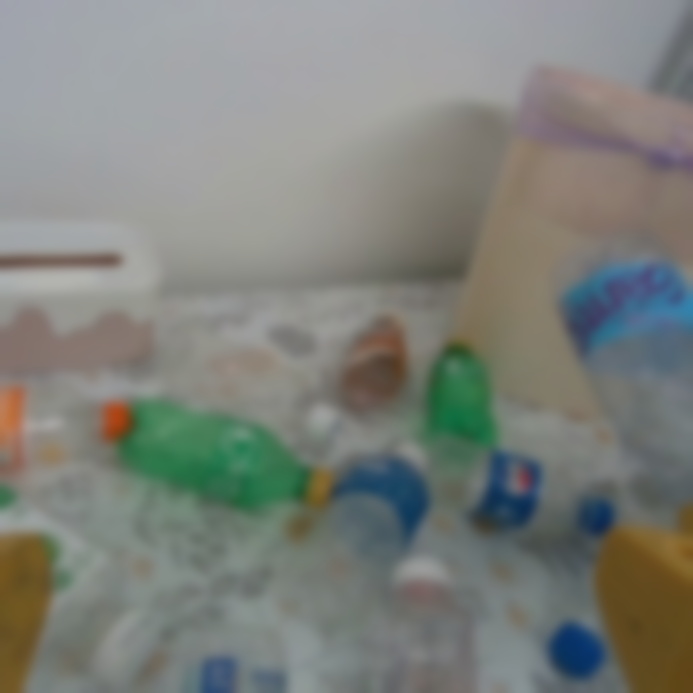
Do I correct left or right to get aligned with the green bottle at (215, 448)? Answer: left
